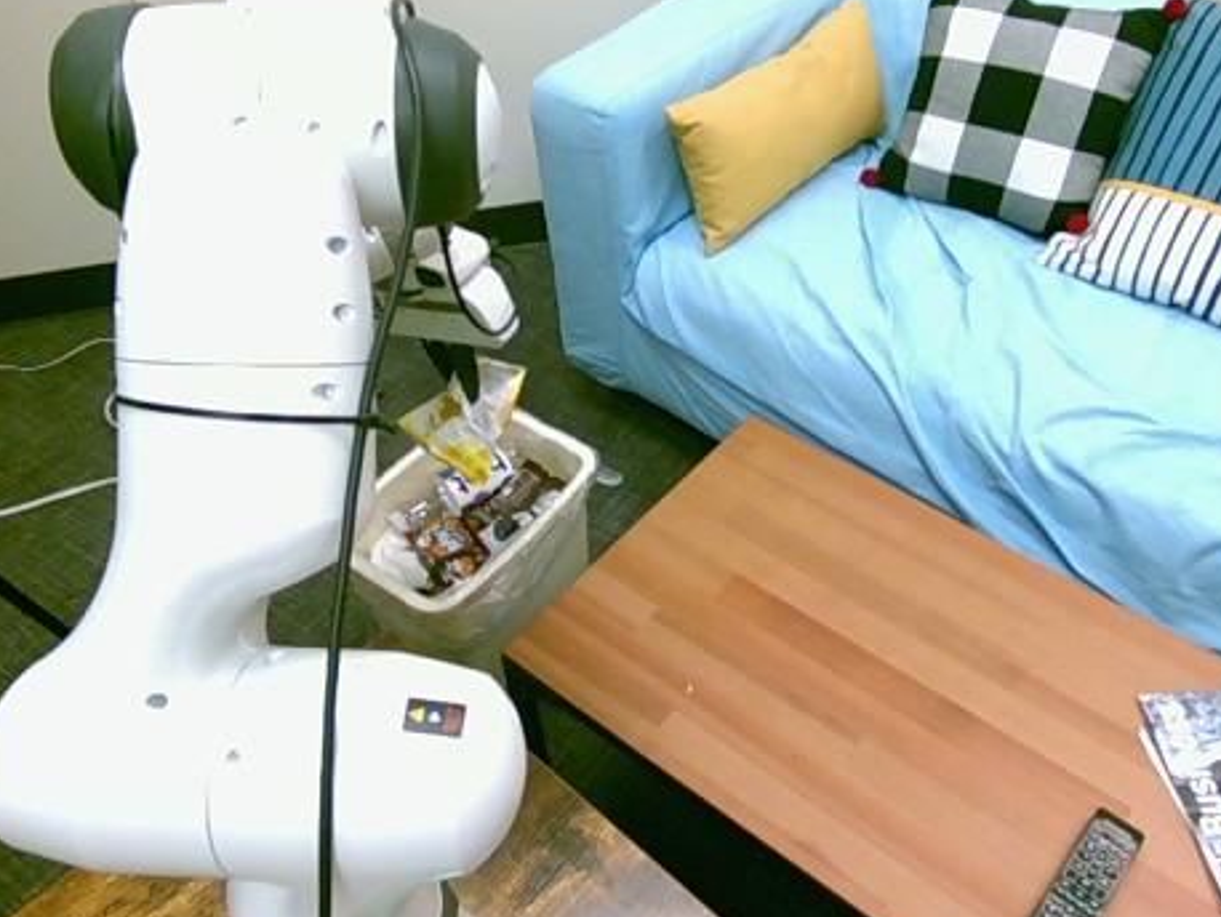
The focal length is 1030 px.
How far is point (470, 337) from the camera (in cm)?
106.9
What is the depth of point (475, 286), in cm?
102.7
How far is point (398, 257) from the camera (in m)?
0.913
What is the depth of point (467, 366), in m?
1.140
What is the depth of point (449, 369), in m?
1.143
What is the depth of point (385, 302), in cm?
110.4
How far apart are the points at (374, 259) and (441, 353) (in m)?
0.231
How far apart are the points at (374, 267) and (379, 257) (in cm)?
1.1
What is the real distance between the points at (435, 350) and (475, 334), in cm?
8.9
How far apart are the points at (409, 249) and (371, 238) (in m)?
0.034
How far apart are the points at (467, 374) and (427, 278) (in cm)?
15.8
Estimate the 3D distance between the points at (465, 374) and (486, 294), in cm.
13.6
